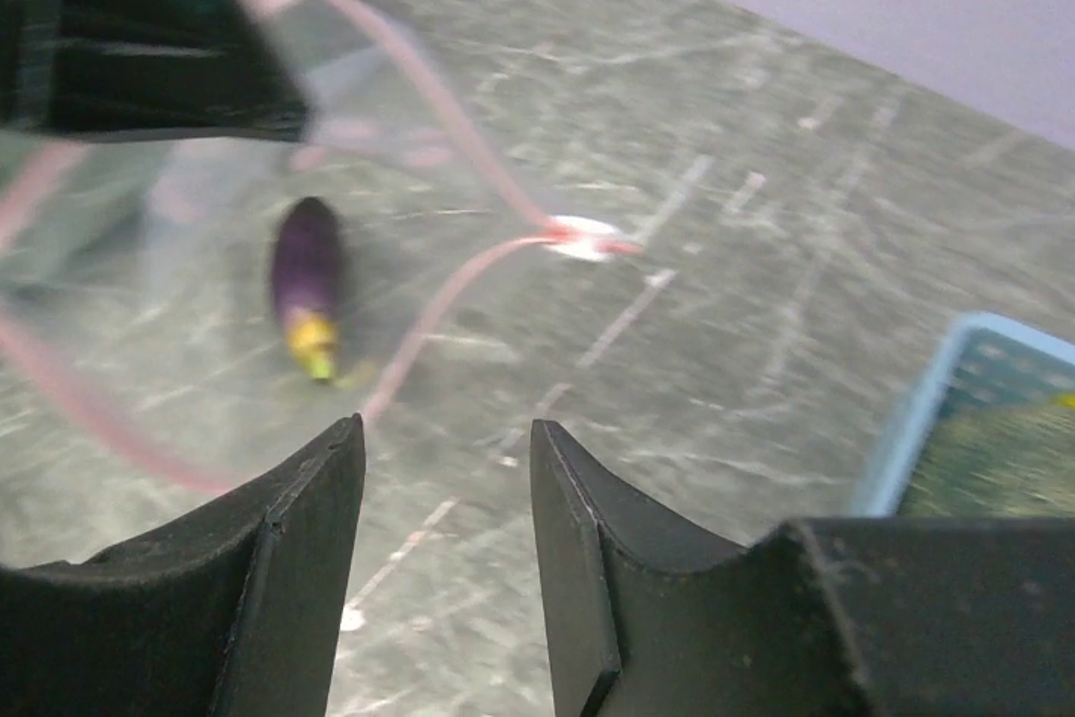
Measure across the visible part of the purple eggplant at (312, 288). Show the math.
Real size ≈ 3.8 cm
Edge pixels: (271, 284), (339, 291)
Size in the image = √((339 - 271)² + (291 - 284)²) = 68 px
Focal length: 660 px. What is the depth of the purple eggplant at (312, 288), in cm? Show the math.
Depth = focal length · real size / size in the image = 660 · 3.8 / 68 = 36.9 cm
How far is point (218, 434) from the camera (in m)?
0.42
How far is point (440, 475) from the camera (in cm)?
39.4
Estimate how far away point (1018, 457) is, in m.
0.27
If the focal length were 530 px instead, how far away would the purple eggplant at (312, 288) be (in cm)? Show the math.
Depth = focal length · real size / size in the image = 530 · 3.8 / 68 = 29.6 cm
